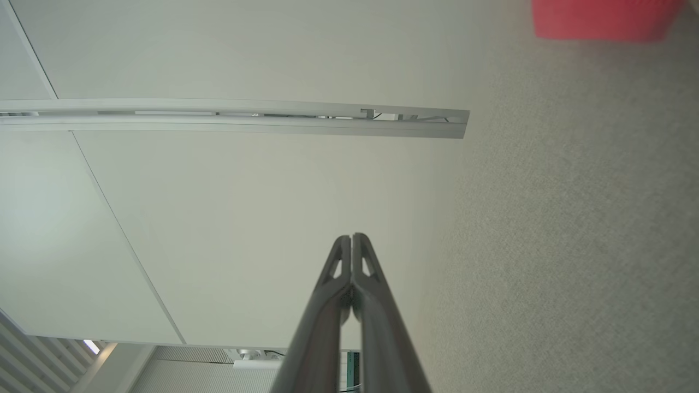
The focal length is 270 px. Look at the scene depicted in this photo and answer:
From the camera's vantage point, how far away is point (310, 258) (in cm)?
92.7

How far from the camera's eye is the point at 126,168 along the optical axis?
0.726 metres

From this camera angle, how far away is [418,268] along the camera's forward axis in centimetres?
93.1

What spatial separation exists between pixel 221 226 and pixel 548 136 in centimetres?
86.5

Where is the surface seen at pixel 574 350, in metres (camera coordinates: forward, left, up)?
(0.168, -0.145, -0.086)

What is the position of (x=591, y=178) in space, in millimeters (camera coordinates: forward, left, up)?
(160, -148, 24)

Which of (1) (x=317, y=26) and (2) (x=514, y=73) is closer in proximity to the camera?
(2) (x=514, y=73)

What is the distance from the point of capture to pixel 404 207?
0.795 metres

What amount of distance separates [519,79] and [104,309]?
1370mm

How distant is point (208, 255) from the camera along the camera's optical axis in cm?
90.4

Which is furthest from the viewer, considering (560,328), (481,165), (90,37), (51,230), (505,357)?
(51,230)

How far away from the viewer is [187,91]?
633 millimetres

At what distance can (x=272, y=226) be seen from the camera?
854 mm

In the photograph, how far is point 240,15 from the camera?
1.796ft

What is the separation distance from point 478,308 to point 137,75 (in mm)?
827

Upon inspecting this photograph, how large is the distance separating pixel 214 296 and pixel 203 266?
0.502 feet

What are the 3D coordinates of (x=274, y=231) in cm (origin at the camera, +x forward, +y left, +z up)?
(86.5, 24.4, -4.4)

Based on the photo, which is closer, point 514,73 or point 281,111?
point 514,73

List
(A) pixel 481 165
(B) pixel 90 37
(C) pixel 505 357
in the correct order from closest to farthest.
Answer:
(C) pixel 505 357 < (A) pixel 481 165 < (B) pixel 90 37

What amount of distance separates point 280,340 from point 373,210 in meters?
0.798

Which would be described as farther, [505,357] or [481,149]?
[481,149]

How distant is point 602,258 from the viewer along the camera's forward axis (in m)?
0.152

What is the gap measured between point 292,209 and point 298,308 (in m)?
0.472
